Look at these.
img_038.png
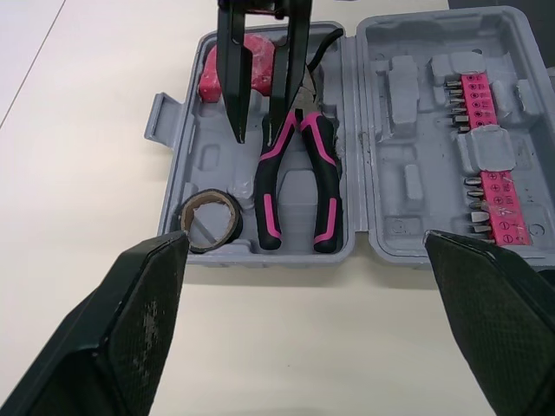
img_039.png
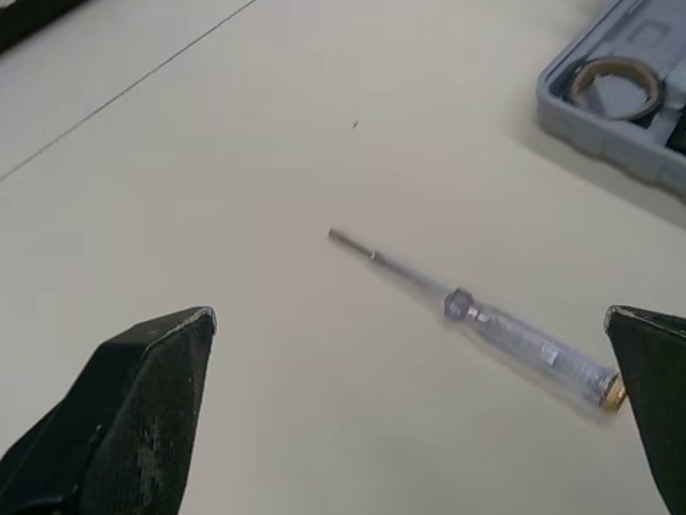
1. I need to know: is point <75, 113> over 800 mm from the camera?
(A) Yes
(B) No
(B)
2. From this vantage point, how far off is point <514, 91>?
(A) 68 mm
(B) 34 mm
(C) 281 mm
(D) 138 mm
(C)
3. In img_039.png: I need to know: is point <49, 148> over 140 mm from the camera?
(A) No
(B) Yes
(B)
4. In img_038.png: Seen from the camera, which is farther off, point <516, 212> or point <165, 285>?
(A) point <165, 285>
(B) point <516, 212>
(B)
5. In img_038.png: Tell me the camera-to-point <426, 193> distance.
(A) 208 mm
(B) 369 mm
(A)
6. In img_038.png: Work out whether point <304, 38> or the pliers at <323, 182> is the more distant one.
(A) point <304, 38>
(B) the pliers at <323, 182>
(B)
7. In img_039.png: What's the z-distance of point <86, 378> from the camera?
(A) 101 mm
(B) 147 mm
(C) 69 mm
(C)
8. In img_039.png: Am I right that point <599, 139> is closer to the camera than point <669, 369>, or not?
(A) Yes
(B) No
(B)
